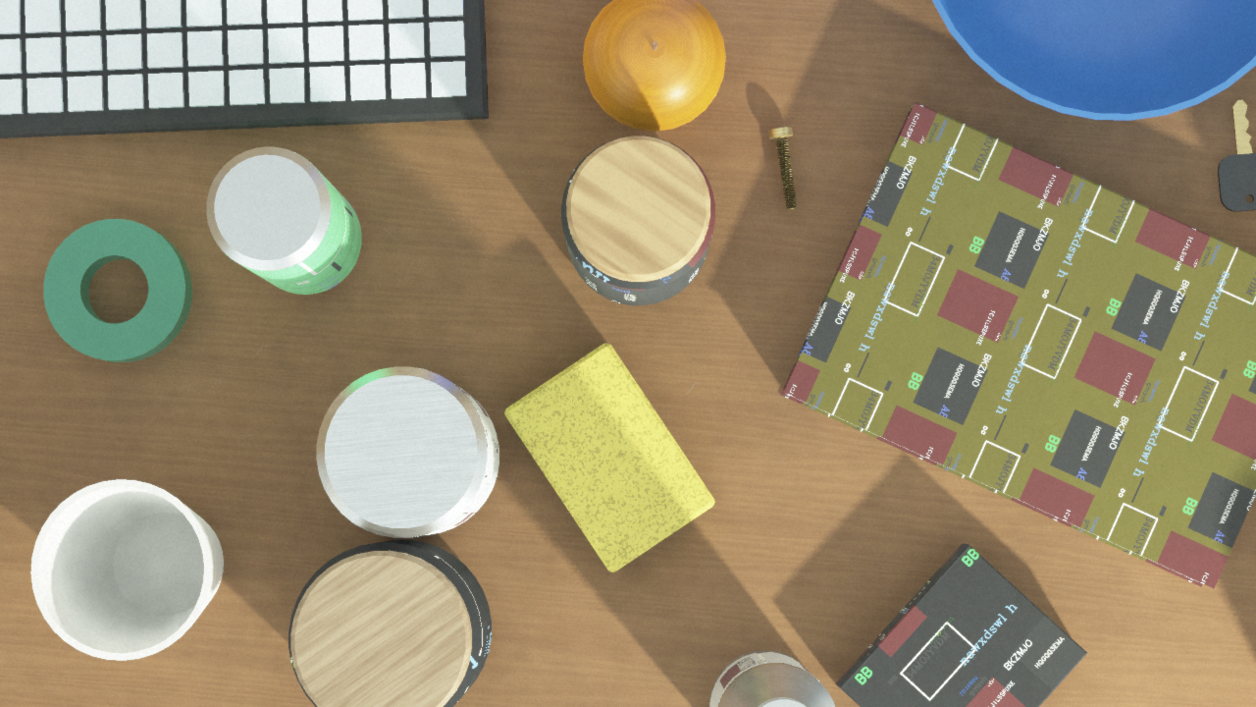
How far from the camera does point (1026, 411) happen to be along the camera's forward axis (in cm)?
119.8

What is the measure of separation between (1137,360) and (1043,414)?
0.050m

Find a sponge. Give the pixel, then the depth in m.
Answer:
(609, 457), 1.196 m

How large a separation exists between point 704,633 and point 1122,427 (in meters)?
0.217

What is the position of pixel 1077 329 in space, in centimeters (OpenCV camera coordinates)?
(20.8, -1.1, 120.0)

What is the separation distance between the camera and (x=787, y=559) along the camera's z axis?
1222 millimetres

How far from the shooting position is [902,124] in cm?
123.3

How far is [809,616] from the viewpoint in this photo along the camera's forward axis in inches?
48.04

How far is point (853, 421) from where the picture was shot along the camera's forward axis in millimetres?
1198

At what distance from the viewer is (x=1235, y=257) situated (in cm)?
120.2

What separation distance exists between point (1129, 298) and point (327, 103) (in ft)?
1.266

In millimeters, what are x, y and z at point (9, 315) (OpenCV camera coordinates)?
(-293, -18, 1229)

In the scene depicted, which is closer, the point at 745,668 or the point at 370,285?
the point at 745,668

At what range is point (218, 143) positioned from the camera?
4.047 feet

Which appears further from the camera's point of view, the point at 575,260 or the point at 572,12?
the point at 572,12

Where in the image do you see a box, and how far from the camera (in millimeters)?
(964,645), 1194 millimeters

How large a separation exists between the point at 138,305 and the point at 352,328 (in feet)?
0.335

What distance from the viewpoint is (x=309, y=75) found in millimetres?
1221
